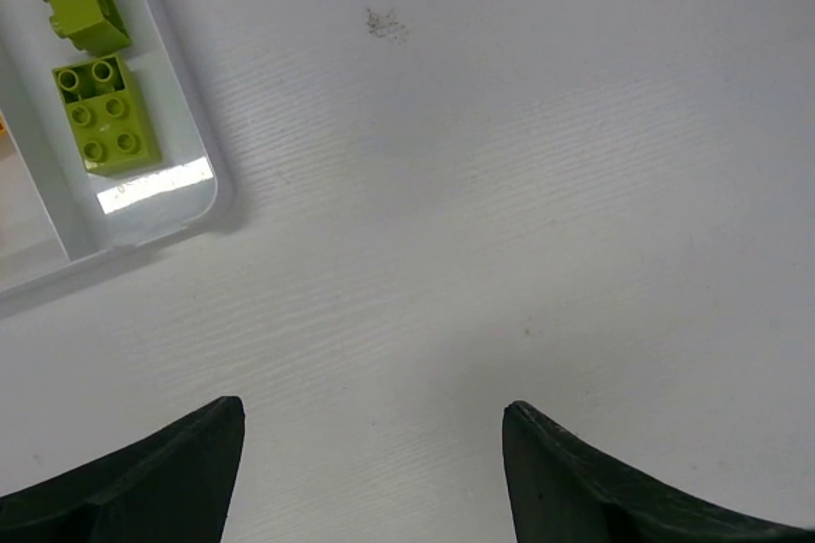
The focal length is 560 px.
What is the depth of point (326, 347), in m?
0.303
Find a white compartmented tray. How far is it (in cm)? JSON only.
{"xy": [53, 218], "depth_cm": 25.2}
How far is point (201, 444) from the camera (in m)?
0.118
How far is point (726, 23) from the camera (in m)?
0.282
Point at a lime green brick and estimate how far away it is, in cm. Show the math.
Pixel: (101, 95)
Edge pixels: (71, 128), (143, 104)
Apparent size = √((143 − 71)² + (128 − 104)²) = 76 px
Physical size ≈ 3.4 cm
Depth = focal length × physical size / apparent size = 560 × 3.4 / 76 = 25.1 cm
